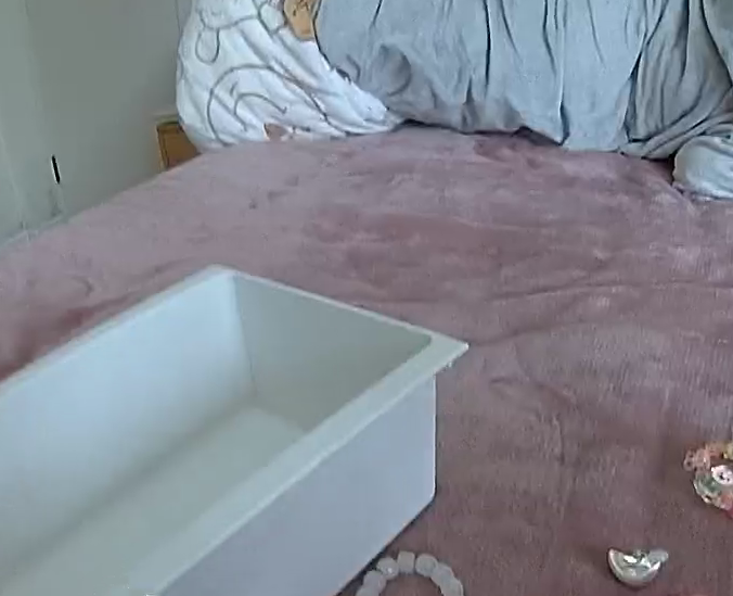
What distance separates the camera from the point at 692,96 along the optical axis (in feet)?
2.600

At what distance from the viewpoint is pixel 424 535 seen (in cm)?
32.4

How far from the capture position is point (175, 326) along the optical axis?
38.4cm

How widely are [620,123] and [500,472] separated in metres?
0.724

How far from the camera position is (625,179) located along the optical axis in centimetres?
82.2

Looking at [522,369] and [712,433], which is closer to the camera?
[712,433]

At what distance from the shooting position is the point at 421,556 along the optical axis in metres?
0.308

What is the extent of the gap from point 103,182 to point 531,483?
2.446 meters

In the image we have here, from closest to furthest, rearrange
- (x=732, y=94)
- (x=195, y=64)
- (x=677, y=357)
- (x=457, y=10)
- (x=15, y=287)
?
1. (x=677, y=357)
2. (x=15, y=287)
3. (x=732, y=94)
4. (x=457, y=10)
5. (x=195, y=64)

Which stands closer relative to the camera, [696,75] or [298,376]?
[298,376]

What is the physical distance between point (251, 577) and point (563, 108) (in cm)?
86.5

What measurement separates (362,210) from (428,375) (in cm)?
49.0

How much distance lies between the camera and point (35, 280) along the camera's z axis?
606 millimetres

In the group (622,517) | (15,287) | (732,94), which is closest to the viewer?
(622,517)

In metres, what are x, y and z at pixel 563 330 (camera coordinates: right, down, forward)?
(0.149, 0.023, 0.491)

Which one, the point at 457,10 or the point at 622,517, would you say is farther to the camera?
the point at 457,10

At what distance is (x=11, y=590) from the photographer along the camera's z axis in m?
0.308

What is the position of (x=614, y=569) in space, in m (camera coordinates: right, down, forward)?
(0.116, 0.126, 0.279)

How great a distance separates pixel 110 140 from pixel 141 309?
2.207 meters

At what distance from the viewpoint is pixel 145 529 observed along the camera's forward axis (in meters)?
0.346

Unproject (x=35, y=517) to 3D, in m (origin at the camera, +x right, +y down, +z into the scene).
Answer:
(-0.188, 0.112, 0.324)

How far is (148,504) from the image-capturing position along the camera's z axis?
1.193 ft

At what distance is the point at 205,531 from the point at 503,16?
88.8cm
